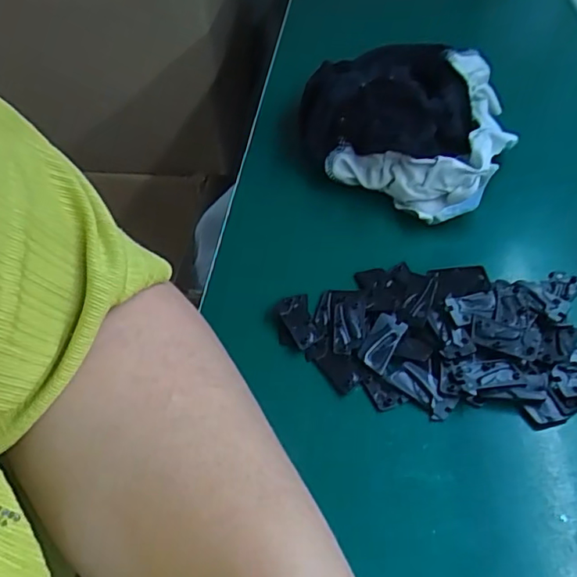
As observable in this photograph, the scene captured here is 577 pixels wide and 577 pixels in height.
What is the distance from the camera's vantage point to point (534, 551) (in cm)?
24.2

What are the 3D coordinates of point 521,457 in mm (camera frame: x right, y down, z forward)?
(108, 79, 269)

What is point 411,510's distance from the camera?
0.25 m

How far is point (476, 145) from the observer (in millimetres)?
366

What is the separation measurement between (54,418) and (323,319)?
0.517 feet

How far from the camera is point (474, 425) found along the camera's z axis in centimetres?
28.1

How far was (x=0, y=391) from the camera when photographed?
19.3 cm

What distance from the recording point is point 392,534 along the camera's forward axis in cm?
24.8

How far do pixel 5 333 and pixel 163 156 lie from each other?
2.719ft

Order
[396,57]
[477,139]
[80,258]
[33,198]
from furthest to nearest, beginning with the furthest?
[396,57] > [477,139] > [80,258] > [33,198]

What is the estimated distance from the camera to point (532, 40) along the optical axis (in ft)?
2.12

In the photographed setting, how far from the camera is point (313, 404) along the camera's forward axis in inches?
11.52

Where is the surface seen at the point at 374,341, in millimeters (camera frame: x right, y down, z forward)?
(45, 28, 306)

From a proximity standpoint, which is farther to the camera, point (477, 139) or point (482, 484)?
point (477, 139)

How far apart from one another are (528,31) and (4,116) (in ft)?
2.00

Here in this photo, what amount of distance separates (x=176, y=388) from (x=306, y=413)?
0.09m

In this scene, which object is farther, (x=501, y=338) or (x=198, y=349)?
(x=501, y=338)

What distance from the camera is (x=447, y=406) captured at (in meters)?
0.28

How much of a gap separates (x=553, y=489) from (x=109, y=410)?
0.20 m

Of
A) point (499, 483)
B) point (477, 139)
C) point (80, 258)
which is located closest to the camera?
point (80, 258)

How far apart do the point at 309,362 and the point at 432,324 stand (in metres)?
0.07

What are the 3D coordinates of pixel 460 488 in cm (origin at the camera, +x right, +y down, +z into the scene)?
(7.8, 9.0, 26.1)

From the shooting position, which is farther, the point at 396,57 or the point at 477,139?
the point at 396,57
